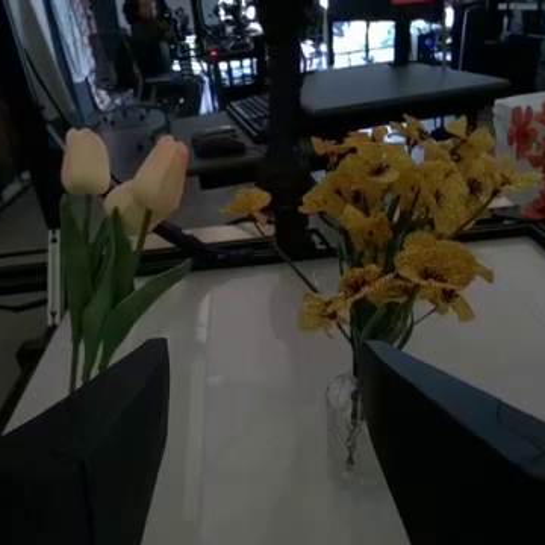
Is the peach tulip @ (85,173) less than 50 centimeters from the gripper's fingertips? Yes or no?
Yes.
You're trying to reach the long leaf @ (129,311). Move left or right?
Left.
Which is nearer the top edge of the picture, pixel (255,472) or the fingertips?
The fingertips.
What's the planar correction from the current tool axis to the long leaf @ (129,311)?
7 centimeters to the left and 8 centimeters down.
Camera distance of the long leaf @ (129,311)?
32 centimeters.
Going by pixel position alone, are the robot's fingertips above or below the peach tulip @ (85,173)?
Below.
